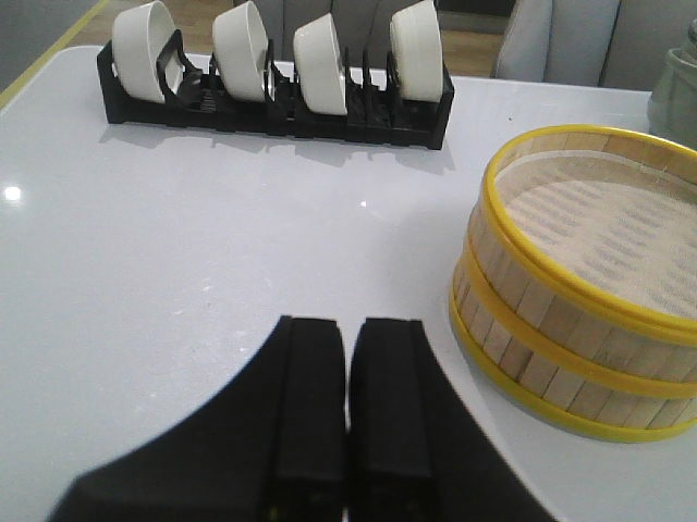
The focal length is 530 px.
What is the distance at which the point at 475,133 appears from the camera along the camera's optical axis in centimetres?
71.2

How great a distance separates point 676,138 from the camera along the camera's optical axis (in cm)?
69.5

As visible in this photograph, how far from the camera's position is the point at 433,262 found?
50.6 cm

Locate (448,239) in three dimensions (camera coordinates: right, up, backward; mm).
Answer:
(99, -3, -534)

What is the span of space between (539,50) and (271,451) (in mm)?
1014

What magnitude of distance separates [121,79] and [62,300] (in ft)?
0.96

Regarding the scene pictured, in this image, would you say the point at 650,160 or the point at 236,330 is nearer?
the point at 236,330

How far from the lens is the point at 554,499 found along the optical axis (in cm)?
34.4

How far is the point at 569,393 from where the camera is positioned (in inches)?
14.38

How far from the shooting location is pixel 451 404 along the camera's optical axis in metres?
0.09

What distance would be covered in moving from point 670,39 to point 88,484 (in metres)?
1.15

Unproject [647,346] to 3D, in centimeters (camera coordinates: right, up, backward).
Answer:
(17.2, -6.3, -31.1)

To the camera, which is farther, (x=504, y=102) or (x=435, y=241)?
(x=504, y=102)

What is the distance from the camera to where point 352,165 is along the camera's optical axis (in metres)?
0.62

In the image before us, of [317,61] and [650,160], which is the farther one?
[317,61]

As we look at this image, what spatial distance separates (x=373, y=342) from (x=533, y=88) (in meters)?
0.83

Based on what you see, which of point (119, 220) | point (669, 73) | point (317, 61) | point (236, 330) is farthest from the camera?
point (669, 73)

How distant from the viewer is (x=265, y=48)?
0.69 metres

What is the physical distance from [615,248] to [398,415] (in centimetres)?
36.7

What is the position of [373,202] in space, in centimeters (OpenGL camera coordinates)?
(2.5, 3.6, -56.9)

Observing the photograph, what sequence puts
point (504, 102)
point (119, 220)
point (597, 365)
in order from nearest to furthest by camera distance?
point (597, 365), point (119, 220), point (504, 102)

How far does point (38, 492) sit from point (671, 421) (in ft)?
1.33

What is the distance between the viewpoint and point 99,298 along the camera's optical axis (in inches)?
16.86
